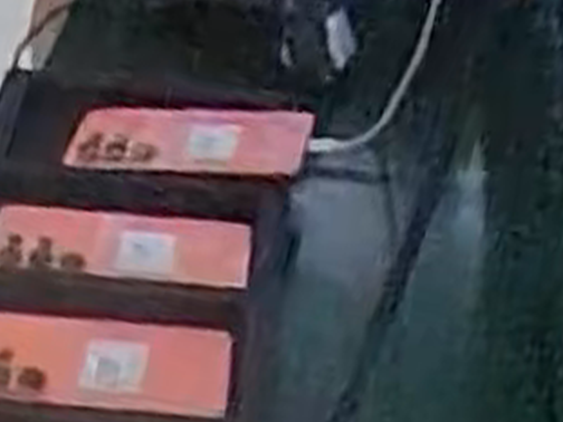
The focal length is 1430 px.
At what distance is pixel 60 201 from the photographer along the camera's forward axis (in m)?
0.963

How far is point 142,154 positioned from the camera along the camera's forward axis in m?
0.984

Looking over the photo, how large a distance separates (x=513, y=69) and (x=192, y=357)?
0.271 m

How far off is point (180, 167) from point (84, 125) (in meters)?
0.094

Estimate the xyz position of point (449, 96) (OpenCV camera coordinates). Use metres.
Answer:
(0.109, -0.074, 0.928)

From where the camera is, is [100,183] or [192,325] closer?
[192,325]

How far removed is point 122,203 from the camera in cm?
97.1

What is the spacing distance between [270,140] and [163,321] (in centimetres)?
17.2

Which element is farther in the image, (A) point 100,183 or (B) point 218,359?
(A) point 100,183

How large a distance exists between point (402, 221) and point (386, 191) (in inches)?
1.09

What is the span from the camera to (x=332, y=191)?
3.330ft

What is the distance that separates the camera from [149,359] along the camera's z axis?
0.839 m

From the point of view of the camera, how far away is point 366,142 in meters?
0.972

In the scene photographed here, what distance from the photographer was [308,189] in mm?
1011

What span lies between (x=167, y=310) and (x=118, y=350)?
0.060m

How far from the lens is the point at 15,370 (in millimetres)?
813

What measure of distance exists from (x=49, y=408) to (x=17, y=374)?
0.109 feet

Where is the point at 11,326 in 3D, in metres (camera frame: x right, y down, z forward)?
(-0.158, 0.068, 0.831)

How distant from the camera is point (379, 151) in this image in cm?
98.1

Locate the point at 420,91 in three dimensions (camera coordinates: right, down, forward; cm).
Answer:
(9.1, -7.8, 93.5)

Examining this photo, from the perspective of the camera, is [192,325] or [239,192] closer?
[192,325]
